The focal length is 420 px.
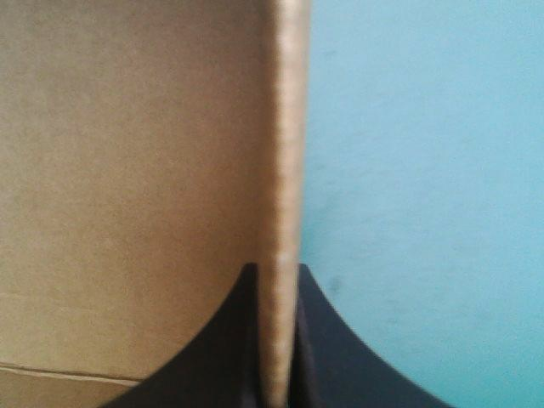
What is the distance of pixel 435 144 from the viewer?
0.272 meters

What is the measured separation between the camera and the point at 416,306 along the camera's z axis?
0.276m

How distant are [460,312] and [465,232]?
52 mm

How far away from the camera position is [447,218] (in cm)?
27.5

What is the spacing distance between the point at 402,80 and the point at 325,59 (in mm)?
51

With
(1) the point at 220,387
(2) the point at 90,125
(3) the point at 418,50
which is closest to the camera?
(1) the point at 220,387

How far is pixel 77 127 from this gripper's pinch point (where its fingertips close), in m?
0.112

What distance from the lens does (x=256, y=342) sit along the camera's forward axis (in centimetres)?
8.2

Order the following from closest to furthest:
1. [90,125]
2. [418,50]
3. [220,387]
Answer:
[220,387] → [90,125] → [418,50]

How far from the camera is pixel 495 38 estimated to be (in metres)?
0.270

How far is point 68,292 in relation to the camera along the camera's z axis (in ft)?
0.634

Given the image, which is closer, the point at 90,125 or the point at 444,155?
the point at 90,125

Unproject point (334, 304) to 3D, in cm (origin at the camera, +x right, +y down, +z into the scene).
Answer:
(4.1, 7.8, 27.3)

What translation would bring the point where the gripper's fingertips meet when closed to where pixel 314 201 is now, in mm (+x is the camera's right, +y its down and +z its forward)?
(27, -21, 149)

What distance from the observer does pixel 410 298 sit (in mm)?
275

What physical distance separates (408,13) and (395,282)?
17.2 centimetres

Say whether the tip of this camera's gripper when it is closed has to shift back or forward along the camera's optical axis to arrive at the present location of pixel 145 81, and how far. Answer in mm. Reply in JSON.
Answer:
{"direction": "forward", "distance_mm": 44}

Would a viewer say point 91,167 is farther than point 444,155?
No

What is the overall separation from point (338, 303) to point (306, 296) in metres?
0.186

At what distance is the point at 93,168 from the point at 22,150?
32mm

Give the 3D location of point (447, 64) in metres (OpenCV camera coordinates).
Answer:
(0.113, -0.077, 0.270)

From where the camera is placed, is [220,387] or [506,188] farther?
[506,188]

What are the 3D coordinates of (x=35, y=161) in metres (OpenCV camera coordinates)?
(-0.100, -0.010, 0.180)

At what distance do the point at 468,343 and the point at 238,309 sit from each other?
24.3cm

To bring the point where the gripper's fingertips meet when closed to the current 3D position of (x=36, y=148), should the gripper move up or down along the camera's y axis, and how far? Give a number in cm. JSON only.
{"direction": "up", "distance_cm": 4.7}

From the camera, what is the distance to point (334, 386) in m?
0.064

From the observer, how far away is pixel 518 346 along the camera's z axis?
0.914ft
